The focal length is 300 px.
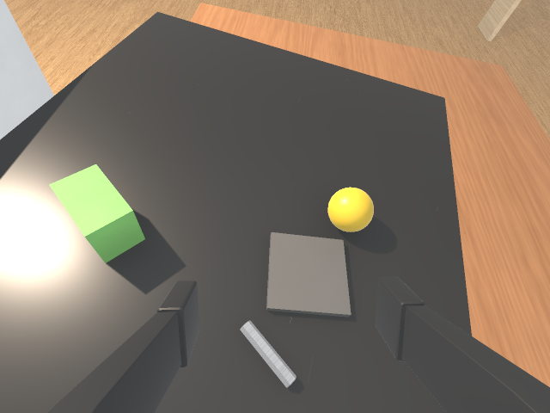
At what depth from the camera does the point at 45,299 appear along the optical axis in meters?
0.21

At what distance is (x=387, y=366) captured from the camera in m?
0.22

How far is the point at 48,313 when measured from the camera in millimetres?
203

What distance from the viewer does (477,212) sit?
1.038 ft

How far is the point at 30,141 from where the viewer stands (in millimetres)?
280

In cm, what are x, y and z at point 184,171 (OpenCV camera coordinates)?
(-8.7, -3.4, 28.8)

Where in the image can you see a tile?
[308, 275]

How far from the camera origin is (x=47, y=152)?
27.6cm

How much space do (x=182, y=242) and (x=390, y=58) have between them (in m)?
0.43

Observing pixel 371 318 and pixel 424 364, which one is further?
pixel 371 318

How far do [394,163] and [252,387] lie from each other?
0.27 meters

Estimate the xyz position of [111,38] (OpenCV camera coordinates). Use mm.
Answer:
(-938, -963, 1711)

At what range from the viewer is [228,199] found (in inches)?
10.92

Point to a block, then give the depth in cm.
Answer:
[99, 212], 20.4 cm

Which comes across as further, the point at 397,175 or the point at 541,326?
the point at 397,175

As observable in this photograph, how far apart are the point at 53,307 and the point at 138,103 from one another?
0.728 feet

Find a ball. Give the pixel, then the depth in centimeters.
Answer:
[351,209], 24.7 centimeters

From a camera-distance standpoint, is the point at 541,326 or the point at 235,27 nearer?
the point at 541,326

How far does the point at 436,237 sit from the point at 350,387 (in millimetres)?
164

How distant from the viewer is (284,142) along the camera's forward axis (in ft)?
1.09
